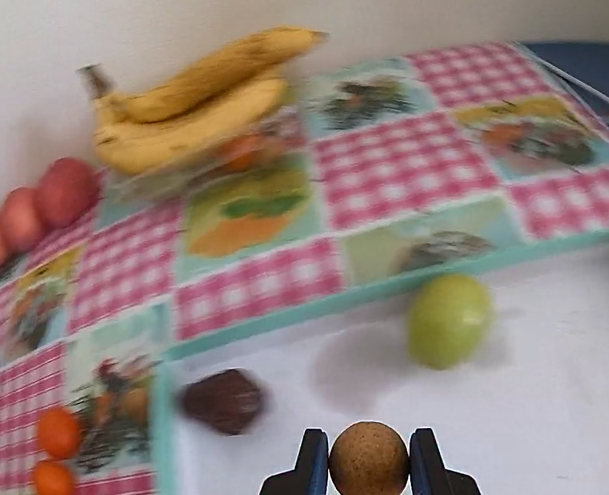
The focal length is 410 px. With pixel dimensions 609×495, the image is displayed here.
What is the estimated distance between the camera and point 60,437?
9.05 inches

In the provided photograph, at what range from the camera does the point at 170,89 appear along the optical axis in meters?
0.330

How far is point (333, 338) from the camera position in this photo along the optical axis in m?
0.234

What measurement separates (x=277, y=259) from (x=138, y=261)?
0.135 m

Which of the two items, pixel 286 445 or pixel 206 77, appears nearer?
pixel 286 445

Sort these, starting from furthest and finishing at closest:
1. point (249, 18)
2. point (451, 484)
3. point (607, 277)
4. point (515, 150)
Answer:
point (249, 18) > point (515, 150) > point (607, 277) > point (451, 484)

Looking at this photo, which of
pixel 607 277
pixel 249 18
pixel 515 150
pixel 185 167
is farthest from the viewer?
pixel 249 18

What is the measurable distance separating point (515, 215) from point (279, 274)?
0.530 feet

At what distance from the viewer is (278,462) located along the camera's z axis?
197mm

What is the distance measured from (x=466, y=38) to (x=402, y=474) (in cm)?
47.2

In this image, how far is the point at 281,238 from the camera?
28.9 cm

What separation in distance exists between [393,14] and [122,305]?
39.5 centimetres

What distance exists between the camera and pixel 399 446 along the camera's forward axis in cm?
10.5

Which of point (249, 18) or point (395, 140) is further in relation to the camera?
point (249, 18)

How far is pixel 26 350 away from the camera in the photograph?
32.7 cm

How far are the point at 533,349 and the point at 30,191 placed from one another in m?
0.543

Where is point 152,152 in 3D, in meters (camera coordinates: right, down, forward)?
(-0.126, -0.082, 0.316)

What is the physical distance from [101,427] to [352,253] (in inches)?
8.65

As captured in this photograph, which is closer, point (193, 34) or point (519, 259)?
point (519, 259)

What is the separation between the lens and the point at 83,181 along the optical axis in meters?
0.417

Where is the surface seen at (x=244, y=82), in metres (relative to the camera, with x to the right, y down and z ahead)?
(-0.056, -0.147, 0.337)

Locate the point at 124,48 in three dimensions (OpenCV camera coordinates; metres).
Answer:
(-0.206, -0.233, 0.389)

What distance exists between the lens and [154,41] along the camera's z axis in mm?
391
